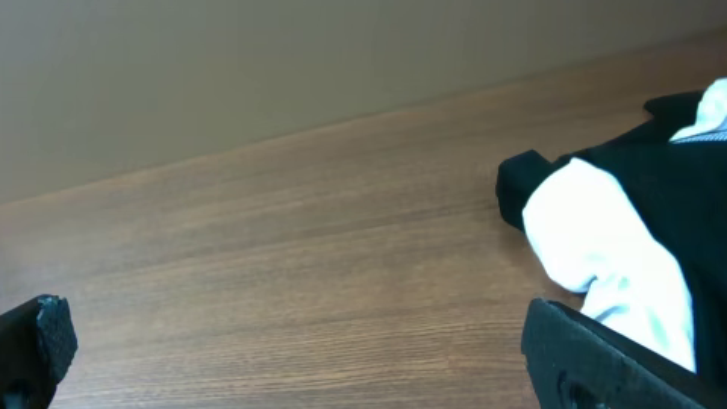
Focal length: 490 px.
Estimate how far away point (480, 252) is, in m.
0.359
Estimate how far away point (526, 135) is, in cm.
47.4
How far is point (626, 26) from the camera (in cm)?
53.7
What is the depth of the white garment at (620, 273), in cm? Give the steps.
Actual span: about 5.3 cm
Edges: (584, 300), (660, 245)
Apparent span = sqrt((660 - 584)^2 + (300 - 245)^2) = 94 px
Depth = focal length * actual span / apparent span = 490 * 5.3 / 94 = 27.6 cm
